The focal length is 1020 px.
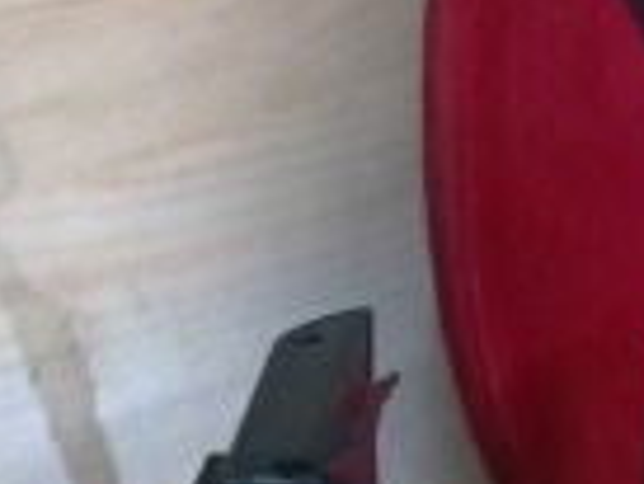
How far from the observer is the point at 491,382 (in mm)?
136

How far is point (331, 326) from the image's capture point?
0.10 metres

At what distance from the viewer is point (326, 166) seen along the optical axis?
179 mm

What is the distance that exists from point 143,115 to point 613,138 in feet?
0.27

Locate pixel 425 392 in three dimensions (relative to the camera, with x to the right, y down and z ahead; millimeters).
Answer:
(16, 24, 158)

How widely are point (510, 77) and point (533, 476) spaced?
0.07m

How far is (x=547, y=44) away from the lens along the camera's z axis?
168 millimetres

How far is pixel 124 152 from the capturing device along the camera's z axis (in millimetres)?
183

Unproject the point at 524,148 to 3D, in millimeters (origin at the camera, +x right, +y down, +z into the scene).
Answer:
(32, -14, 160)

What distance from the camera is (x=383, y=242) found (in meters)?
0.17

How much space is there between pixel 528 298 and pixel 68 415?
0.238 ft

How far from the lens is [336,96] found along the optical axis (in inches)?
7.33

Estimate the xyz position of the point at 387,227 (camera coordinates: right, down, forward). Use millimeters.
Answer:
(11, -2, 173)

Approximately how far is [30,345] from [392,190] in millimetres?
64

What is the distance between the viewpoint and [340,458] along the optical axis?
3.11 inches

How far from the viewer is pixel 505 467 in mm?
133

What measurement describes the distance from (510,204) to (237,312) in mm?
47
